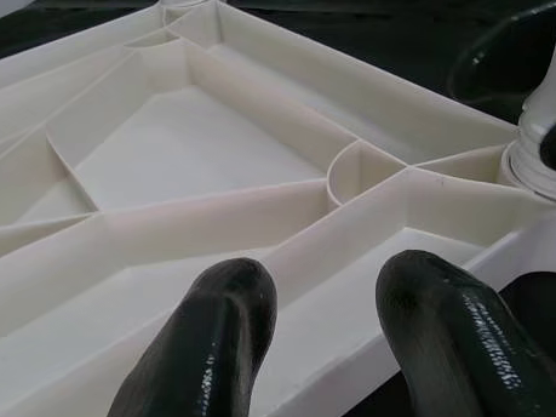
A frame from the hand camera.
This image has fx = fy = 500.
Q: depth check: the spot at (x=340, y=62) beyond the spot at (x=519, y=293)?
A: yes
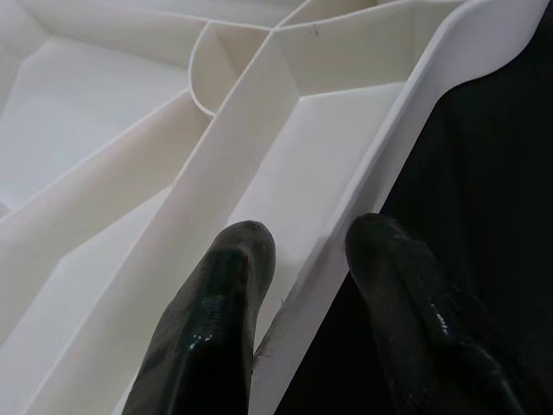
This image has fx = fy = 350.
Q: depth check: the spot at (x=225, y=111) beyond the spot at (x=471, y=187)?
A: yes
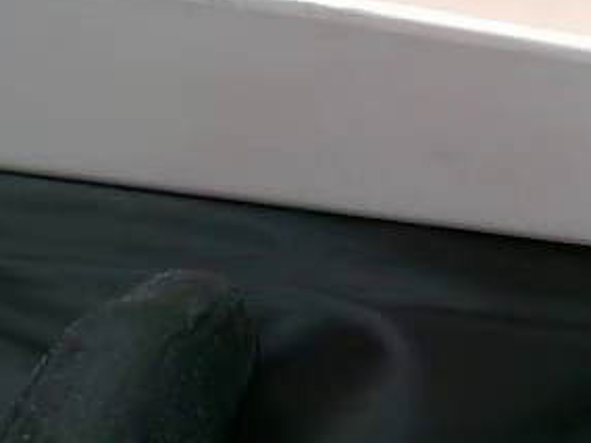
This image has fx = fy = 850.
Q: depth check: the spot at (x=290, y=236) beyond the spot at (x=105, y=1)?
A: yes
